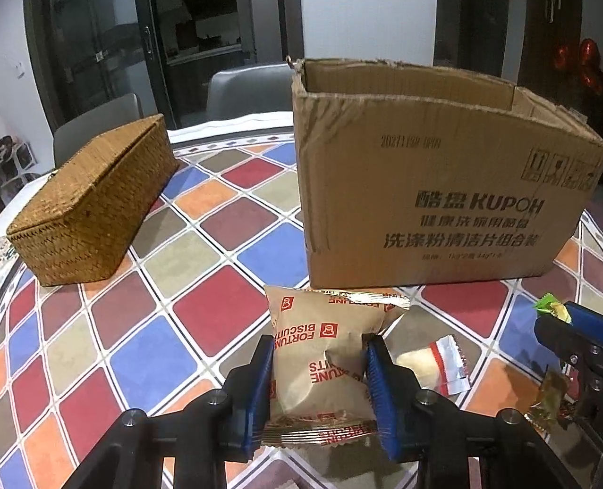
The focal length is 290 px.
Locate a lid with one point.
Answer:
(86,170)

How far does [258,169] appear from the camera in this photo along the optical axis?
390 mm

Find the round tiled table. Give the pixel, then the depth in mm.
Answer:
(220, 298), 232 mm

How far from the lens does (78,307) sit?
238mm

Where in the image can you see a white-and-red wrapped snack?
(433, 367)

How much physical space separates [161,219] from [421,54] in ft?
4.323

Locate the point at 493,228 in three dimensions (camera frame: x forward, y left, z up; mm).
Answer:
(171, -133, 14)

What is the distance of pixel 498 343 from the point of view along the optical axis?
0.175m

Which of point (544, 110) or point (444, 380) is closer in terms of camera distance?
point (444, 380)

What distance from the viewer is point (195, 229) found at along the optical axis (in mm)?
305

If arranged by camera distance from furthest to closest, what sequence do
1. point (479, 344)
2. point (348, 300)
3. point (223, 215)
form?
point (223, 215) → point (479, 344) → point (348, 300)

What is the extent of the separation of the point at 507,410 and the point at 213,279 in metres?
0.236

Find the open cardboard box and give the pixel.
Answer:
(442, 204)

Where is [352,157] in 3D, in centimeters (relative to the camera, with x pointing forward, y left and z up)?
(14.3, -2.5, 4.5)

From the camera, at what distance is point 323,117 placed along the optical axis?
12.9 cm

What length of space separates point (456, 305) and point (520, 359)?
71mm

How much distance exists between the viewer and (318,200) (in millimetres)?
164

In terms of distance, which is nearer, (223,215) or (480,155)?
(480,155)

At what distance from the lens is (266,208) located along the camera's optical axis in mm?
317

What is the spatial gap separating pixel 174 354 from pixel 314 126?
0.186m

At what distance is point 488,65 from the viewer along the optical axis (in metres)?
1.979
